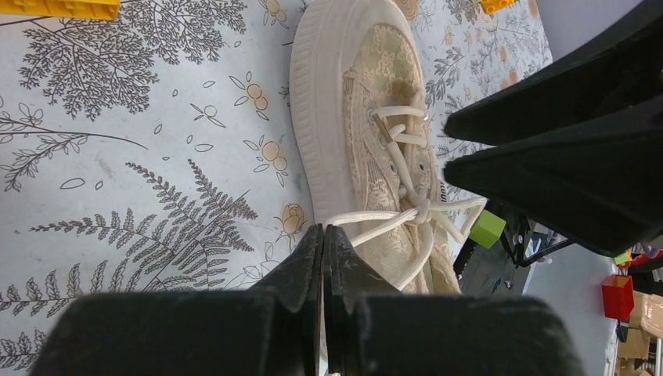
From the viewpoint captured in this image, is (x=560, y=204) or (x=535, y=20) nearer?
(x=560, y=204)

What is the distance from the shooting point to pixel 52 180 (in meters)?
0.138

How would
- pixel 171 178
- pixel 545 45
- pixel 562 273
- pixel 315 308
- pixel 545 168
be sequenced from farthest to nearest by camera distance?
pixel 545 45
pixel 562 273
pixel 171 178
pixel 545 168
pixel 315 308

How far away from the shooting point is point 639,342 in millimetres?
2647

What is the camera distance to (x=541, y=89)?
15.8 cm

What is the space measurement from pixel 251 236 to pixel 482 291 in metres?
0.277

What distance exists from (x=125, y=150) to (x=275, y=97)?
3.61 inches

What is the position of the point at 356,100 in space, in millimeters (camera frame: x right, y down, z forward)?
(14, -48, 185)

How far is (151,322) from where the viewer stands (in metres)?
0.031

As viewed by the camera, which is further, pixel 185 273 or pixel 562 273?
pixel 562 273

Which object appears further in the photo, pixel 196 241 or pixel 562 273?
pixel 562 273

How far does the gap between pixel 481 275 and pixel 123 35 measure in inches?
14.48

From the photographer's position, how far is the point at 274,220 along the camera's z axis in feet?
0.670

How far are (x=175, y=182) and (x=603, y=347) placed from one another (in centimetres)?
83.5

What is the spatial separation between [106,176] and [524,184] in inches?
7.36

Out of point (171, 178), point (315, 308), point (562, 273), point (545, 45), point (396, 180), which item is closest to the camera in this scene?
point (315, 308)

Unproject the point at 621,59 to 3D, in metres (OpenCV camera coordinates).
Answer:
(0.123, -0.054, 0.141)

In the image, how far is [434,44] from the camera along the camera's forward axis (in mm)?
338

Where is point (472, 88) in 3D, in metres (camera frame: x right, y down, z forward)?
(0.161, -0.113, 0.383)

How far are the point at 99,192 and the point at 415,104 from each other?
18.3cm

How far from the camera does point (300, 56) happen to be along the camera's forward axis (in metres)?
0.200

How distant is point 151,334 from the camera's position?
3.0 centimetres

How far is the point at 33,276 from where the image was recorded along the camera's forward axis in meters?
0.132
